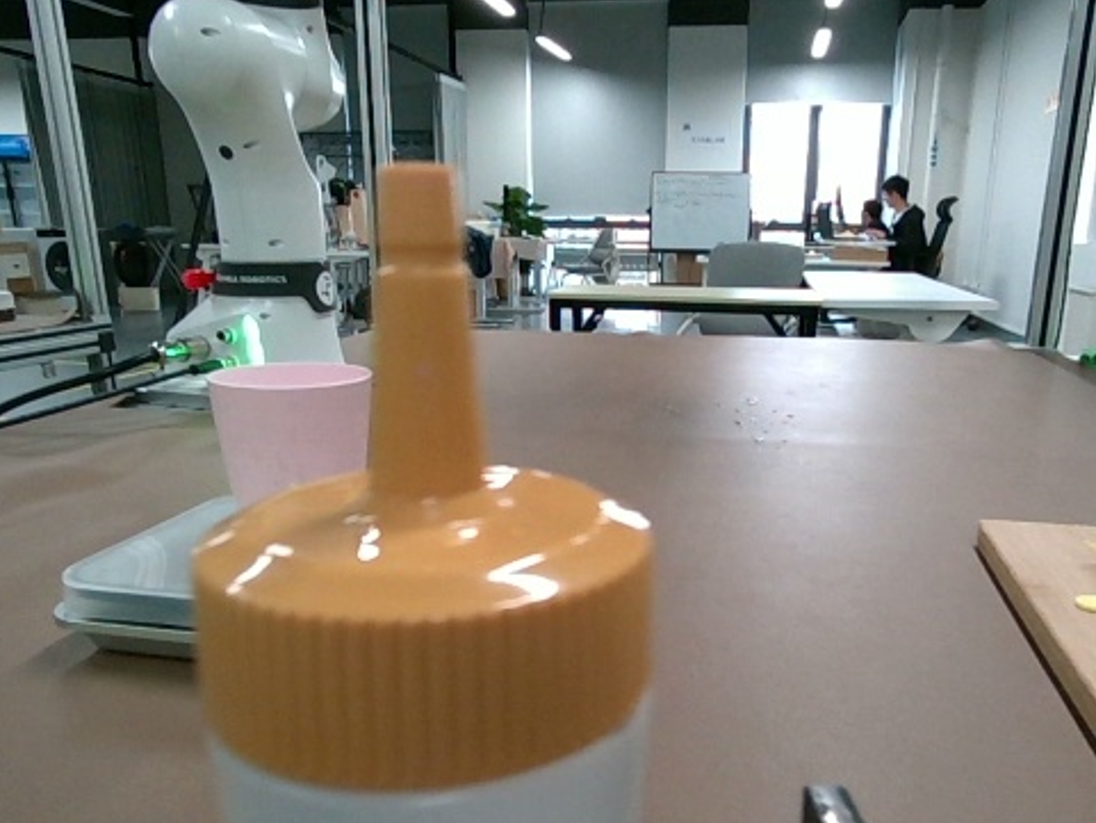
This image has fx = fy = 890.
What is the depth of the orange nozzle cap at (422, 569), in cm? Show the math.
Actual span ≈ 5.9 cm
Edge pixels: (422, 167), (422, 787)
Span in the image = 787 - 167 = 620 px
Distance from the camera = focal length * actual span / span in the image = 890 * 5.9 / 620 = 8.5 cm
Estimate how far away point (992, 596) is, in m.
0.491
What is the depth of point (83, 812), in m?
0.299
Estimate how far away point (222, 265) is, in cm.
95.1
